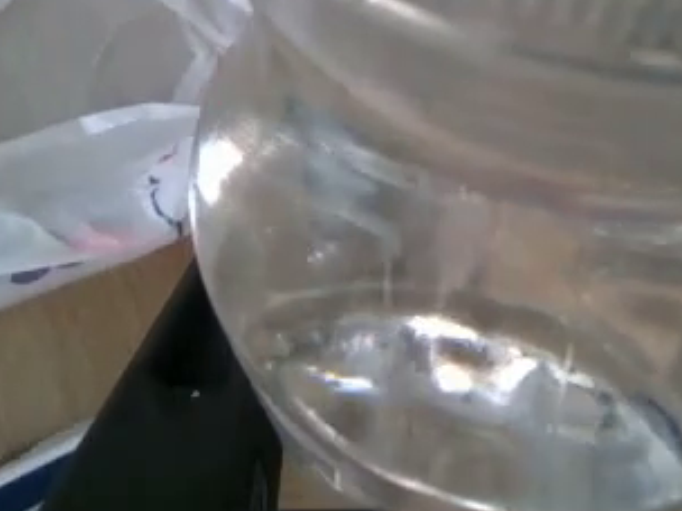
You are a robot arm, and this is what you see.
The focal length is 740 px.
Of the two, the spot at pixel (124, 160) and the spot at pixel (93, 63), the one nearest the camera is the spot at pixel (124, 160).
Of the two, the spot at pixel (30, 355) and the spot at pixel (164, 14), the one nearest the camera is the spot at pixel (30, 355).
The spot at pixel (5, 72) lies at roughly 14 inches from the camera.
